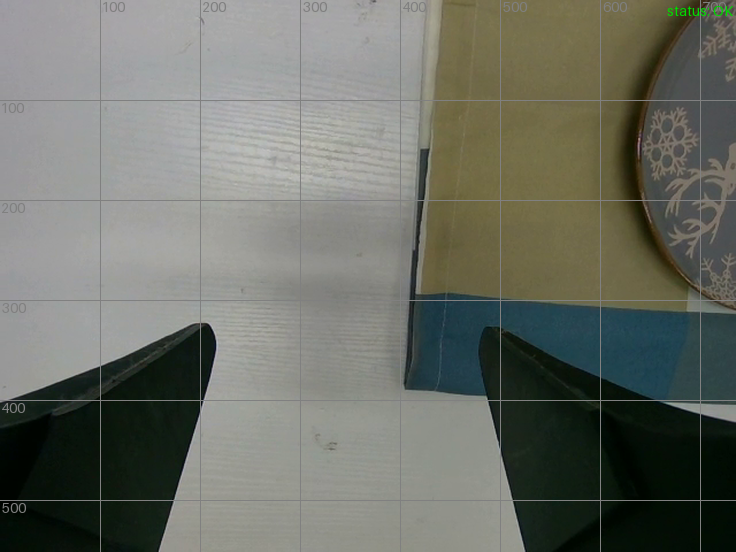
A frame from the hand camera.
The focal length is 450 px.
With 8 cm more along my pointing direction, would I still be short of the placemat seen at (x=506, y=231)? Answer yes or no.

yes

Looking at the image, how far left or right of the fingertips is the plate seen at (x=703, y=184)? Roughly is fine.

21 cm right

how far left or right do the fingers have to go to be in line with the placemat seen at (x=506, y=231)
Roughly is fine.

9 cm right

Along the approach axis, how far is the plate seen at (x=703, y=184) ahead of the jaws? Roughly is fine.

14 cm

